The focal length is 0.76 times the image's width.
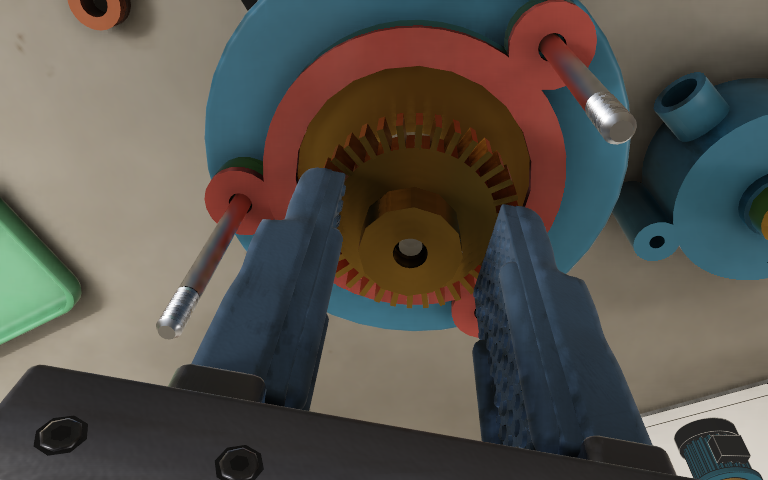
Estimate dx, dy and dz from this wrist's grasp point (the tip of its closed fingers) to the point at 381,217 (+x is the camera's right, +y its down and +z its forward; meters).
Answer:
(-0.008, -0.004, -0.013)

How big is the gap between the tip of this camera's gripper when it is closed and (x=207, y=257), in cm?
5.4

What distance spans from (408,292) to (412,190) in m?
0.026

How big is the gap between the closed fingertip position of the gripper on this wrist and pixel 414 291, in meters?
0.015

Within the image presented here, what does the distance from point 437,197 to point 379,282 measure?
0.026 metres

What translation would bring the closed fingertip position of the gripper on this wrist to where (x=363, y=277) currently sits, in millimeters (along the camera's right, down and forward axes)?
(-14, 13, 22)

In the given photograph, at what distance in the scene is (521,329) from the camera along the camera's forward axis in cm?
10.5

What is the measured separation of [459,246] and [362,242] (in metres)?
0.024

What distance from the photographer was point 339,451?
0.063m

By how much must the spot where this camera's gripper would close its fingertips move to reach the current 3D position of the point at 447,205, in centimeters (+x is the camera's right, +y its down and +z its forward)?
(0.9, -0.7, -0.5)

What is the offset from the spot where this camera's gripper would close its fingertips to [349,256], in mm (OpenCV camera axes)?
(-17, 6, 10)

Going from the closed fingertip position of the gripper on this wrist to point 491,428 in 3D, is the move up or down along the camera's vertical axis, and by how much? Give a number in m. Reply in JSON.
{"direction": "down", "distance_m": 0.038}

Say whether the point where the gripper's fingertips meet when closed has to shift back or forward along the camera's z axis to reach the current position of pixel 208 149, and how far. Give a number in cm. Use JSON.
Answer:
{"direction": "forward", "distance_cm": 3.6}

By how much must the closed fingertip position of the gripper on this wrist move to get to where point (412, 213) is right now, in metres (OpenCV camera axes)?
(-0.001, -0.005, -0.014)

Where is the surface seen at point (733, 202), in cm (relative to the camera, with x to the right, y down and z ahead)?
(16.9, -1.8, 28.3)

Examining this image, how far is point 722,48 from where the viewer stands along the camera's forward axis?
292mm

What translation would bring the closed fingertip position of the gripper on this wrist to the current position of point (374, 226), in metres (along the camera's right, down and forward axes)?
(-0.010, -0.002, -0.011)

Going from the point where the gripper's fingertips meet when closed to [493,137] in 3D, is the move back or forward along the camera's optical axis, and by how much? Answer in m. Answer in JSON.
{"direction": "forward", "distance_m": 0.020}

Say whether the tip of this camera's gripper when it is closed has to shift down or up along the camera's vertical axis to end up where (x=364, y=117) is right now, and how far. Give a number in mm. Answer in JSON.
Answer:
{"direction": "up", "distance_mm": 35}

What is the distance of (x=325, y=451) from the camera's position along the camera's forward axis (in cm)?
6.2
